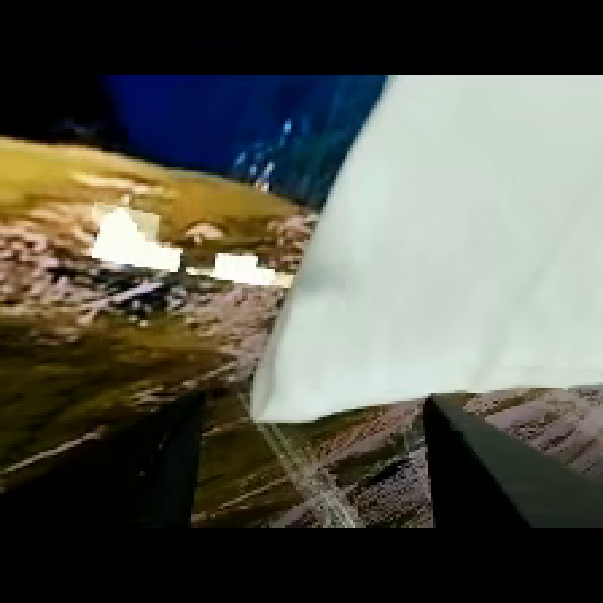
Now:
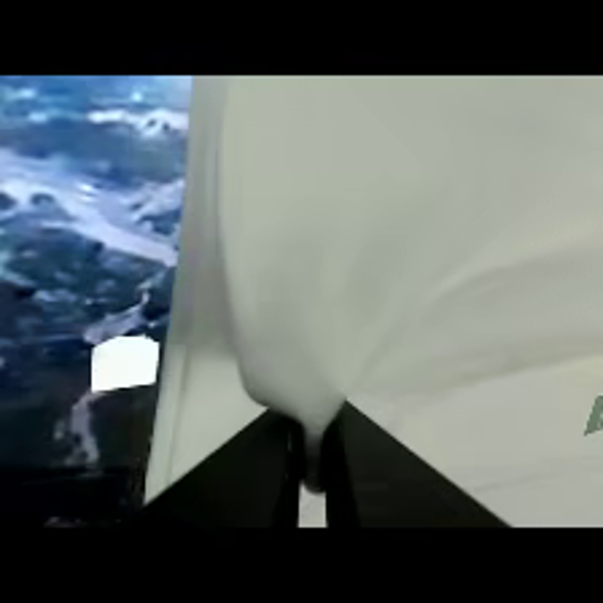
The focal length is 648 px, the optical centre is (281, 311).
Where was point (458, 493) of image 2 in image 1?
on the gripper
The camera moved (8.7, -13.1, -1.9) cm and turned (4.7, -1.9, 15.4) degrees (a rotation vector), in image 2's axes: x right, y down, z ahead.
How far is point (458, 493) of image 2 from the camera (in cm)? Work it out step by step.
Same point in image 1: it moves with the camera, so can't triangulate
Depth ~ 11.9 cm
